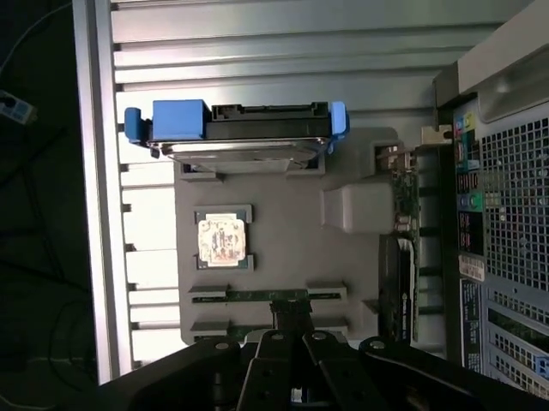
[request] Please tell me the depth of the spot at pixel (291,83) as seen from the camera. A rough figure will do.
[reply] 0.33 m.
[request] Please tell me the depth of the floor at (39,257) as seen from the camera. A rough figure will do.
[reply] 1.15 m.
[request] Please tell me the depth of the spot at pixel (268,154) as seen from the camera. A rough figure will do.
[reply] 0.20 m.
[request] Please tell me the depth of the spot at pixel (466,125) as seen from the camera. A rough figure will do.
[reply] 0.29 m.
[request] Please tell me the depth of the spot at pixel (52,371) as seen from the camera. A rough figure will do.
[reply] 1.17 m.
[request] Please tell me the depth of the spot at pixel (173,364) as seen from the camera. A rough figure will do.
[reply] 0.09 m.
